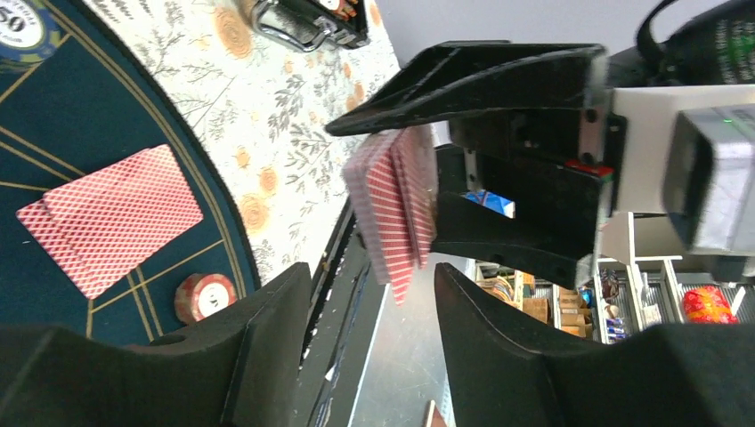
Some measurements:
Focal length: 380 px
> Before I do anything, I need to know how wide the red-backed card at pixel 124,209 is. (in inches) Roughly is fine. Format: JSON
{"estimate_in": 3}
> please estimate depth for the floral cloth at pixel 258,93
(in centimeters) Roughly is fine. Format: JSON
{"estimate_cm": 38}
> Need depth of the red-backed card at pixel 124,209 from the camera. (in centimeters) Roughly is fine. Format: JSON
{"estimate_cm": 25}
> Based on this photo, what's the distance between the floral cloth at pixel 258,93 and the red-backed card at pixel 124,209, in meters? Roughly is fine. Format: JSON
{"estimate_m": 0.18}
